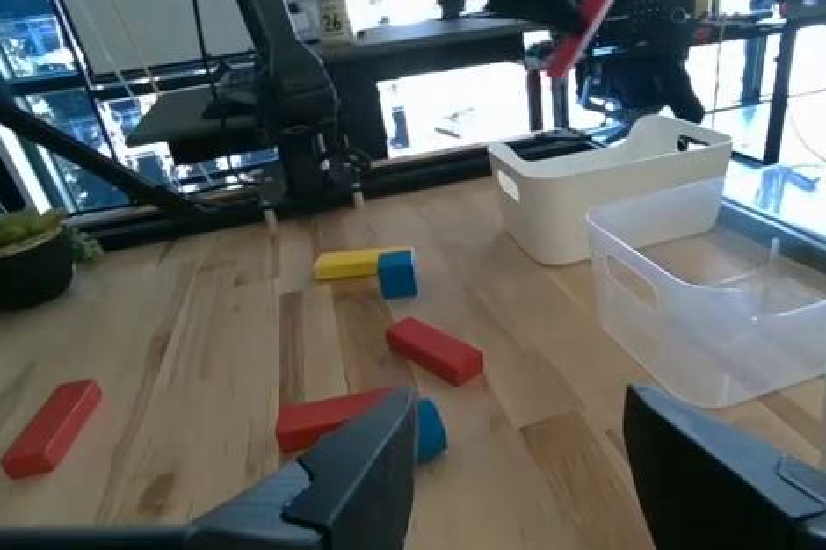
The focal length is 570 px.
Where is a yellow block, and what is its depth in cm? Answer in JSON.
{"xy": [350, 264], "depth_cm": 51.5}
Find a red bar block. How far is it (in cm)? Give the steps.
Location: (37, 450)
Edges: (16, 479), (90, 380)
Size in the image = sqrt((90 - 16)^2 + (479 - 380)^2) = 124 px
Real size ≈ 7.6 cm
Depth = focal length * real size / size in the image = 570 * 7.6 / 124 = 34.9 cm
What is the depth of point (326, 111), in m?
0.66
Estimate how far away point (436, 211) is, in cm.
65.8
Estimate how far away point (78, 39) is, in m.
3.01
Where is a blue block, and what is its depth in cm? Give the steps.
Location: (398, 262)
Edges: (395, 254), (399, 297)
Size in the image = sqrt((399 - 395)^2 + (297 - 254)^2) = 43 px
Real size ≈ 3.7 cm
Depth = focal length * real size / size in the image = 570 * 3.7 / 43 = 49.0 cm
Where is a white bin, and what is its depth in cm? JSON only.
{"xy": [726, 315], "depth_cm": 28.6}
